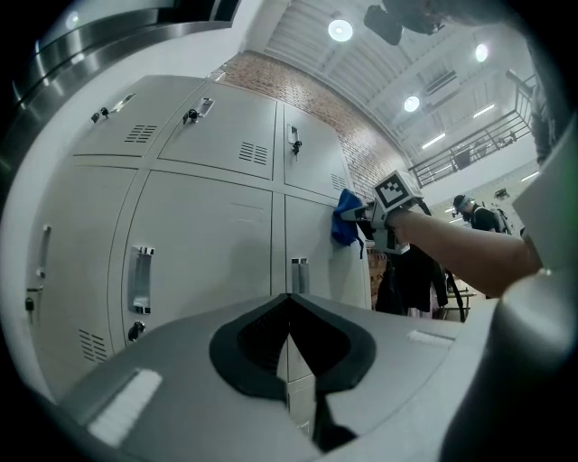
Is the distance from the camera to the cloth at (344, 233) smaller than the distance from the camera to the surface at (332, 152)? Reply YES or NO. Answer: YES.
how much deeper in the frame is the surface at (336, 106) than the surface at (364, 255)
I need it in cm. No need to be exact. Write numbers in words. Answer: One hundred eighty-two centimetres.
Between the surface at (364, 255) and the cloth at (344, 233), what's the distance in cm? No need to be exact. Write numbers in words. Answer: Thirteen centimetres.
